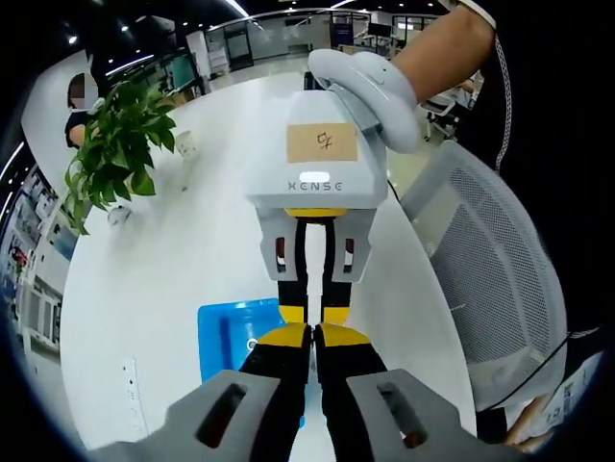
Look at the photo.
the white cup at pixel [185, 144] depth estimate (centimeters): 50.3
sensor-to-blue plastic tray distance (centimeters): 25.7
